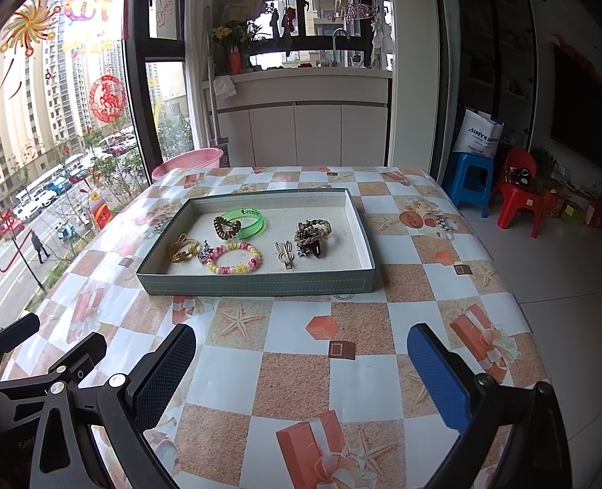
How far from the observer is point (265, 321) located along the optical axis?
10.08 inches

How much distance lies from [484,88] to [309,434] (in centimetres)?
209.1

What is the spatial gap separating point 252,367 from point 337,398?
0.08m

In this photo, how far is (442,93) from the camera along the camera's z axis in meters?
1.09

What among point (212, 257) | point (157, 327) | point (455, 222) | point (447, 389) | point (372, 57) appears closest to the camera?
point (447, 389)

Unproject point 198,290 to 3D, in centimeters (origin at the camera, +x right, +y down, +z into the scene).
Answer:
(-12.2, 5.4, 27.9)

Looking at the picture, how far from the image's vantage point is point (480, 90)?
1.18m

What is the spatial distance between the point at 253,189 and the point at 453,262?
41.0 cm

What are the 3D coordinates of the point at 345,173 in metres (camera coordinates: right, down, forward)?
(0.106, -0.171, 0.578)

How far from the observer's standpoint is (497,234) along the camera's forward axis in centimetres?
132.1

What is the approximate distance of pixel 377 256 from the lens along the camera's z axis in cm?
33.4

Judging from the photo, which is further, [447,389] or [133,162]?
[133,162]

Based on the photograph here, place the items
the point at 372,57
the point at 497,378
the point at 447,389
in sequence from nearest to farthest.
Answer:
the point at 447,389 < the point at 497,378 < the point at 372,57

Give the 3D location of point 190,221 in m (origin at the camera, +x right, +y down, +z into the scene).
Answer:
(-0.202, -0.044, 0.430)

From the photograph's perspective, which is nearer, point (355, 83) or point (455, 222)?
point (455, 222)

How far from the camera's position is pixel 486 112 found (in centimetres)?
124.3

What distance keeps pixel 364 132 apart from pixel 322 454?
5.285 feet

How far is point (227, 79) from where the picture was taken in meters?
1.27

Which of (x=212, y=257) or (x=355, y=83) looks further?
(x=355, y=83)

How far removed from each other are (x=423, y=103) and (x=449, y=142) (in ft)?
0.99

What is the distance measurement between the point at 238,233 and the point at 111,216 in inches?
39.68

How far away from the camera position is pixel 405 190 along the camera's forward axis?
1.601 ft

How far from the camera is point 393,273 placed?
12.00 inches
